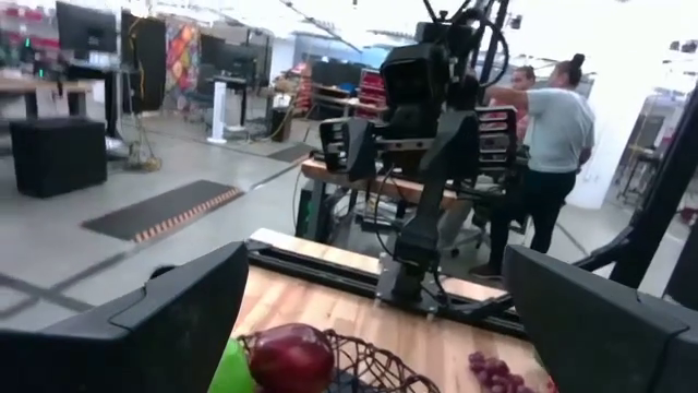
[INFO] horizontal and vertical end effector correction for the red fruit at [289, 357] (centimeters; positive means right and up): -7.2, -21.2
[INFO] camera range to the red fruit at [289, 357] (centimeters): 35.0
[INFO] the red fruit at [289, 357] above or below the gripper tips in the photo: below
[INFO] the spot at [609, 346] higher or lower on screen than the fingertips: lower
